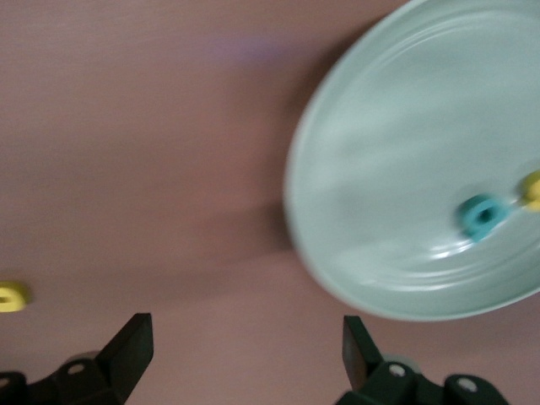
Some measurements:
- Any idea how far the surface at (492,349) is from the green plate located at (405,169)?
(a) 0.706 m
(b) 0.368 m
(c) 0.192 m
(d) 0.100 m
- c
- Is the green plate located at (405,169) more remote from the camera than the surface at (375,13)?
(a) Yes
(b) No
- a
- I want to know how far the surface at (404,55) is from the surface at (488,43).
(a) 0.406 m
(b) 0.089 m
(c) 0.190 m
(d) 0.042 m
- d
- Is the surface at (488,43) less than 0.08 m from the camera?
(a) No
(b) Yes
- a
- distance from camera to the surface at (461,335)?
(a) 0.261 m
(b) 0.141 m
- a
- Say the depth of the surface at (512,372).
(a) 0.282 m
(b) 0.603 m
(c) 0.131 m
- a
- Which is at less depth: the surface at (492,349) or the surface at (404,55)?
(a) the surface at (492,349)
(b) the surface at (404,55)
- b
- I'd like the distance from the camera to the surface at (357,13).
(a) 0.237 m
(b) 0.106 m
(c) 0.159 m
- c
